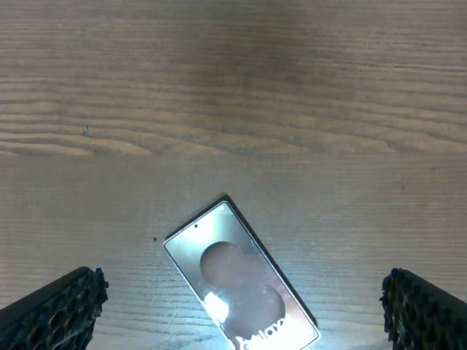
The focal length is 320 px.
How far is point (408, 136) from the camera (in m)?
0.324
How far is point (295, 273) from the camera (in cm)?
31.5
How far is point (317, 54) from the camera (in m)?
0.325
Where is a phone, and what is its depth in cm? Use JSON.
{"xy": [258, 314], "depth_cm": 30.5}
